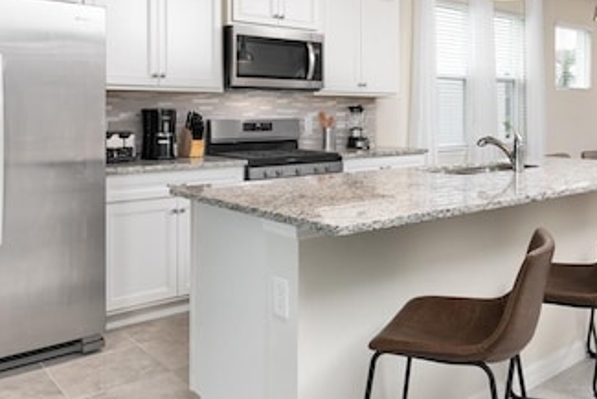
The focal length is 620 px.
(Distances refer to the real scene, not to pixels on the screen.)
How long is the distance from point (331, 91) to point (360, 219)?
3362 mm

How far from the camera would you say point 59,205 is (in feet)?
10.7

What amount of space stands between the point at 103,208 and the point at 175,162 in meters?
0.59

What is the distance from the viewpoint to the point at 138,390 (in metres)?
2.98

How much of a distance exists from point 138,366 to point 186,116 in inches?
71.5

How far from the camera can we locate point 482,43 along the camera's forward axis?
5943 mm

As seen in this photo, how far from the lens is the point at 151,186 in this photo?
3.72 meters

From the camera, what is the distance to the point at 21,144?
3.13 metres

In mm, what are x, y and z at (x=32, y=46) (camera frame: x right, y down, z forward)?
(-1249, -740, 3106)

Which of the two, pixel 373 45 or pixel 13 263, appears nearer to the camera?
pixel 13 263

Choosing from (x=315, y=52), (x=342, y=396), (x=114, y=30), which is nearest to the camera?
(x=342, y=396)

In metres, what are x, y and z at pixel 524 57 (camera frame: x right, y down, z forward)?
(2.55, -1.59, 6.54)

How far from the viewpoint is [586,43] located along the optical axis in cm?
753

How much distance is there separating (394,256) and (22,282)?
192 cm

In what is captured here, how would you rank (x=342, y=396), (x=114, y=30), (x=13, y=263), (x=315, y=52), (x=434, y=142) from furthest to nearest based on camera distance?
(x=434, y=142) → (x=315, y=52) → (x=114, y=30) → (x=13, y=263) → (x=342, y=396)

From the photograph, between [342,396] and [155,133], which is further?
[155,133]

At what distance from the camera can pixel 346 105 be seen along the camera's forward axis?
531 cm

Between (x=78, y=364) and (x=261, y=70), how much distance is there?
210cm

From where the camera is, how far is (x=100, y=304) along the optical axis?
3428 millimetres

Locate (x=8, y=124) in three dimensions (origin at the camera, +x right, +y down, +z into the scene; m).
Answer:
(-1.32, -0.37, 3.09)

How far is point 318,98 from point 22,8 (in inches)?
100

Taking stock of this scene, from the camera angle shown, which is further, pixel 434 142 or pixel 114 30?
pixel 434 142

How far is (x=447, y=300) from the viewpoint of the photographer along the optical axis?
1978 millimetres
